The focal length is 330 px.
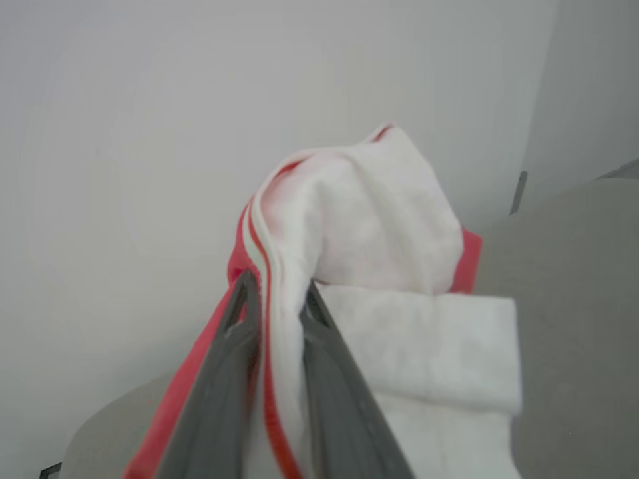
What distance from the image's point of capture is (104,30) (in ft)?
1.093

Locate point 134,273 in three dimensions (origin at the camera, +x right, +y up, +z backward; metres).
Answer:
(-0.300, -0.055, -0.495)

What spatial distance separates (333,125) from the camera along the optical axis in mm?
521

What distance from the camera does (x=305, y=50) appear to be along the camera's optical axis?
1.458 feet

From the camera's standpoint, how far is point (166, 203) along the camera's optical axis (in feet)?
1.514

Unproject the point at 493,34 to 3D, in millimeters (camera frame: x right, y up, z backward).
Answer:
(281, 333, -565)

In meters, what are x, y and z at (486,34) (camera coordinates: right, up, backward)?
(0.266, 0.329, -0.557)

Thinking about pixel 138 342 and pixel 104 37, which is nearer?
pixel 104 37

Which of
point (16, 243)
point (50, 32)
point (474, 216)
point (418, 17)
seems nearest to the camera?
point (50, 32)

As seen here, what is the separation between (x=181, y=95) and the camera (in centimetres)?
40.1

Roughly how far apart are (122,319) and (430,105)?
0.649 meters

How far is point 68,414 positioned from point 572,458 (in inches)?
32.13

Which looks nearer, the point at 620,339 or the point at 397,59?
the point at 620,339

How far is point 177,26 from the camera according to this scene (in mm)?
364

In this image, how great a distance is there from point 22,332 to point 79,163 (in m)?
0.313

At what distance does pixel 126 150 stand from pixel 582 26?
0.896 metres

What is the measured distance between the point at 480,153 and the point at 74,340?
84.7 cm

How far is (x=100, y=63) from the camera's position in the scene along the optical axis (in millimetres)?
346

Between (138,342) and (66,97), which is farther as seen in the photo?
(138,342)

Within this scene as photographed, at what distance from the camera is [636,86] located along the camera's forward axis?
0.898m

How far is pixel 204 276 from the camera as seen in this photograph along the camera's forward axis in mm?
555

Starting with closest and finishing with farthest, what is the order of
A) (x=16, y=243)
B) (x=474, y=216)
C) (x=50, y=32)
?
(x=50, y=32), (x=16, y=243), (x=474, y=216)

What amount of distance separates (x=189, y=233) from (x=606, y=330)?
577 millimetres
